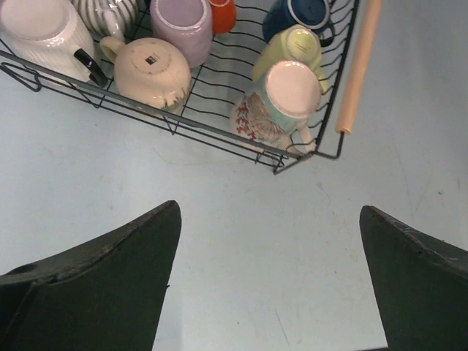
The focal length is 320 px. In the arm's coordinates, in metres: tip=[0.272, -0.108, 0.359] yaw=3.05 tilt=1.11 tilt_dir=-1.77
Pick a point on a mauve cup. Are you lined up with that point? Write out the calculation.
Mauve cup: pixel (180, 16)
Going straight down, the gripper lands at: (223, 236)
Error right in the image ≈ -0.075 m
Error up in the image ≈ 0.293 m
Image right, in the arm's axes = (cos(yaw), sin(yaw)) = (cos(3.05), sin(3.05)) = (-0.996, 0.091)
Image up, in the arm's axes = (-sin(yaw), cos(yaw)) = (-0.091, -0.996)
Move = error right · image right + error up · image up = -0.075 · (-0.996, 0.091) + 0.293 · (-0.091, -0.996) = (0.048, -0.299) m
New position = tip + move = (0.272, -0.108) + (0.048, -0.299) = (0.320, -0.407) m
Distance to move = √(0.048² + (-0.299)²) = 0.303 m
Lined up (within 0.02 m)? 0.303 ≥ 0.02, so no
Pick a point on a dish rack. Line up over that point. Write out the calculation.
Dish rack: pixel (221, 77)
Going straight down, the gripper lands at: (223, 236)
Error right in the image ≈ -0.013 m
Error up in the image ≈ 0.265 m
Image right, in the arm's axes = (cos(yaw), sin(yaw)) = (cos(3.05), sin(3.05)) = (-0.996, 0.091)
Image up, in the arm's axes = (-sin(yaw), cos(yaw)) = (-0.091, -0.996)
Move = error right · image right + error up · image up = -0.013 · (-0.996, 0.091) + 0.265 · (-0.091, -0.996) = (-0.011, -0.265) m
New position = tip + move = (0.272, -0.108) + (-0.011, -0.265) = (0.261, -0.373) m
Distance to move = √((-0.011)² + (-0.265)²) = 0.265 m
Lined up before moving (within 0.02 m)? 0.265 ≥ 0.02, so no
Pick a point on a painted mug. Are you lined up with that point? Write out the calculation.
Painted mug: pixel (314, 17)
Going straight down, the gripper lands at: (223, 236)
Error right in the image ≈ 0.115 m
Error up in the image ≈ 0.312 m
Image right, in the arm's axes = (cos(yaw), sin(yaw)) = (cos(3.05), sin(3.05)) = (-0.996, 0.091)
Image up, in the arm's axes = (-sin(yaw), cos(yaw)) = (-0.091, -0.996)
Move = error right · image right + error up · image up = 0.115 · (-0.996, 0.091) + 0.312 · (-0.091, -0.996) = (-0.143, -0.300) m
New position = tip + move = (0.272, -0.108) + (-0.143, -0.300) = (0.129, -0.408) m
Distance to move = √((-0.143)² + (-0.300)²) = 0.332 m
Lined up (within 0.02 m)? 0.332 ≥ 0.02, so no
